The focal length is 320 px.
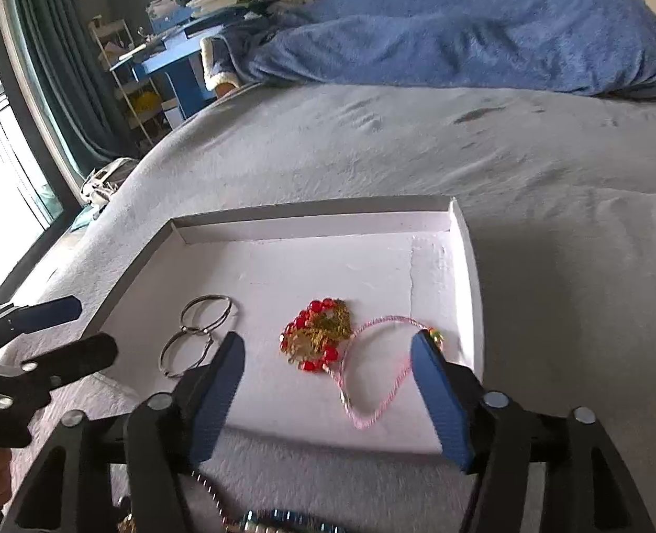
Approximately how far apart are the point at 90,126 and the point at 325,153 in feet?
5.834

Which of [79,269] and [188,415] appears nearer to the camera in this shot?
[188,415]

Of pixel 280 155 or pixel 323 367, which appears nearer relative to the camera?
pixel 323 367

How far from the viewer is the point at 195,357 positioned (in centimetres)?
22.3

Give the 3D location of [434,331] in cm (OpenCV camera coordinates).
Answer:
(6.7, 4.1, 19.3)

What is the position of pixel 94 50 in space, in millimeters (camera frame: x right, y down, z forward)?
(-1416, -1301, 1222)

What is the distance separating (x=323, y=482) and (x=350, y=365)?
0.244 feet

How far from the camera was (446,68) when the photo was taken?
63.5cm

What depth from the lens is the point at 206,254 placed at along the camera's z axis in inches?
12.42

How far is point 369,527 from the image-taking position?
121 mm

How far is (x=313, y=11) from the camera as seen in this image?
88.3 centimetres

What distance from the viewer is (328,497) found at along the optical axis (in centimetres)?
13.8

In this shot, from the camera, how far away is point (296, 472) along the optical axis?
15.1 centimetres

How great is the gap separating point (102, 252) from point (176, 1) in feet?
5.317

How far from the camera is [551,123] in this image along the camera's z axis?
1.265 ft

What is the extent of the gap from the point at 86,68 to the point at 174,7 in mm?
654

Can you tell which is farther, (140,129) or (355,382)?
(140,129)
